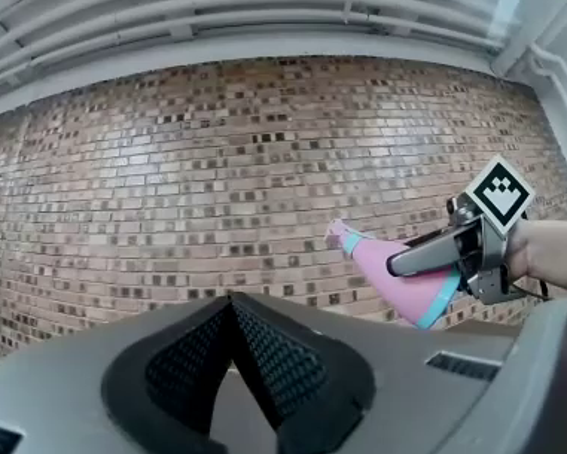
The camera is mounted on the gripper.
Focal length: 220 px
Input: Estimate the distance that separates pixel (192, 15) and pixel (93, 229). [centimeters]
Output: Roughly 146 cm in a straight line.
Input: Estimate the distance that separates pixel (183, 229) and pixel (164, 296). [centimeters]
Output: Roughly 32 cm in a straight line.
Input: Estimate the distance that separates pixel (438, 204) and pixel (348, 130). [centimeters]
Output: Roughly 63 cm in a straight line.
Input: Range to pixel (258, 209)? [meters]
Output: 1.03 m.
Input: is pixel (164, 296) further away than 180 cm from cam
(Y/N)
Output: N
